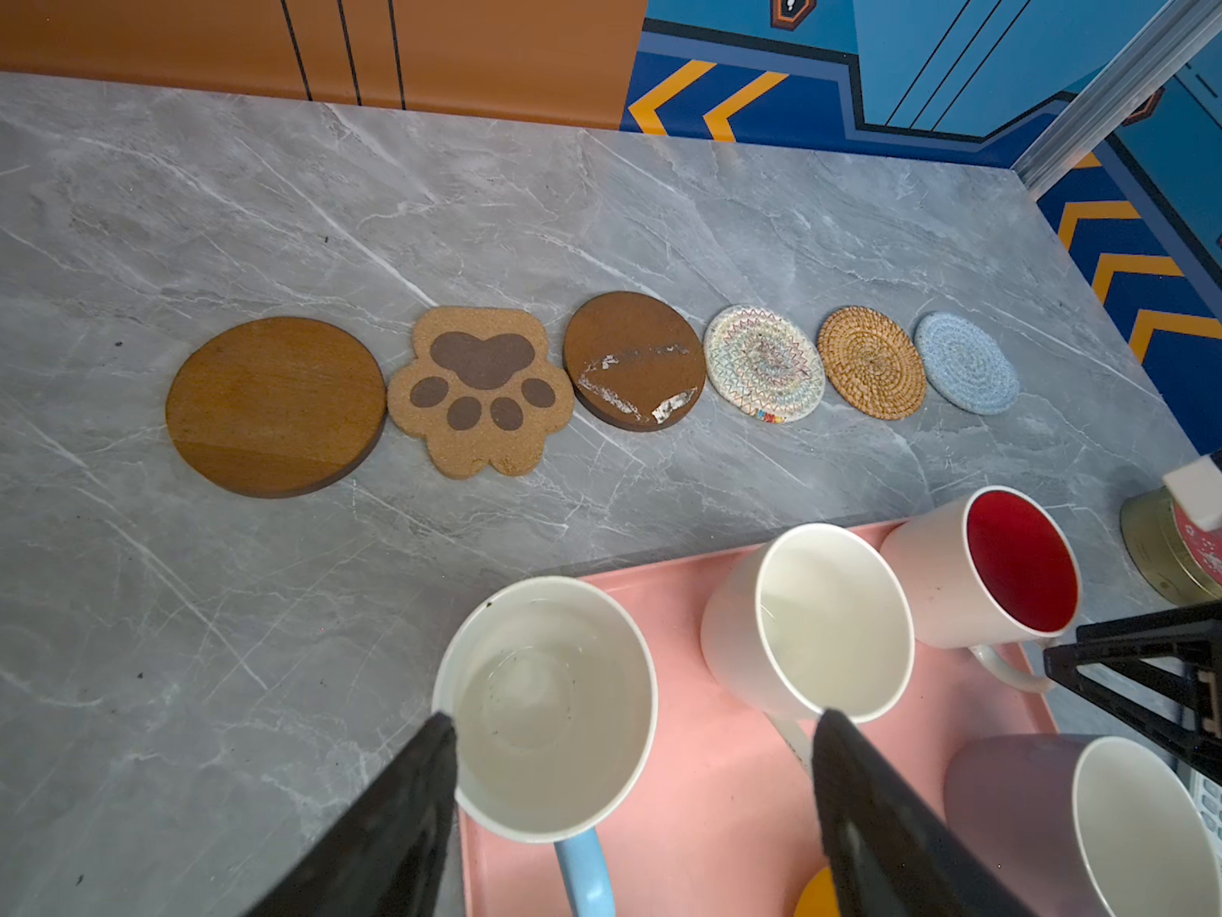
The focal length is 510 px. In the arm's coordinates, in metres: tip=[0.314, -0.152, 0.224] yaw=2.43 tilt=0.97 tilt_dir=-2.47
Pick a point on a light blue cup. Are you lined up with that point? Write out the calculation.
Light blue cup: at (546, 673)
Spot straight below the gripper: (527, 740)
Gap right in the picture ≈ 0.008 m
Gap up in the picture ≈ 0.031 m
Picture right, in the arm's axes = (cos(yaw), sin(yaw)) = (cos(2.43), sin(2.43)) = (-0.757, 0.653)
Picture up, in the arm's axes = (-sin(yaw), cos(yaw)) = (-0.653, -0.757)
Move = gap right · picture right + gap up · picture up = 0.008 · (-0.757, 0.653) + 0.031 · (-0.653, -0.757) = (-0.026, -0.018) m
New position = tip + move = (0.314, -0.152) + (-0.026, -0.018) = (0.288, -0.170) m
Length of the move = √((-0.026)² + (-0.018)²) = 0.032 m
Lined up (within 0.02 m)? 0.032 ≥ 0.02, so no
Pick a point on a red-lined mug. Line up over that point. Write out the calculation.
Red-lined mug: at (984, 529)
Spot straight below the gripper: (527, 740)
Gap right in the picture ≈ 0.286 m
Gap up in the picture ≈ 0.115 m
Picture right, in the arm's axes = (cos(yaw), sin(yaw)) = (cos(2.43), sin(2.43)) = (-0.757, 0.653)
Picture up, in the arm's axes = (-sin(yaw), cos(yaw)) = (-0.653, -0.757)
Move = gap right · picture right + gap up · picture up = 0.286 · (-0.757, 0.653) + 0.115 · (-0.653, -0.757) = (-0.292, 0.100) m
New position = tip + move = (0.314, -0.152) + (-0.292, 0.100) = (0.022, -0.052) m
Length of the move = √((-0.292)² + 0.100²) = 0.309 m
Lined up before the move (within 0.02 m)? 0.309 ≥ 0.02, so no
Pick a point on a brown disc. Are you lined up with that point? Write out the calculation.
Brown disc: at (276, 399)
Spot straight below the gripper: (527, 740)
Gap right in the picture ≈ -0.161 m
Gap up in the picture ≈ 0.166 m
Picture right, in the arm's axes = (cos(yaw), sin(yaw)) = (cos(2.43), sin(2.43)) = (-0.757, 0.653)
Picture up, in the arm's axes = (-sin(yaw), cos(yaw)) = (-0.653, -0.757)
Move = gap right · picture right + gap up · picture up = -0.161 · (-0.757, 0.653) + 0.166 · (-0.653, -0.757) = (0.013, -0.231) m
New position = tip + move = (0.314, -0.152) + (0.013, -0.231) = (0.327, -0.383) m
Length of the move = √(0.013² + (-0.231)²) = 0.231 m
Lined up (within 0.02 m)? 0.231 ≥ 0.02, so no
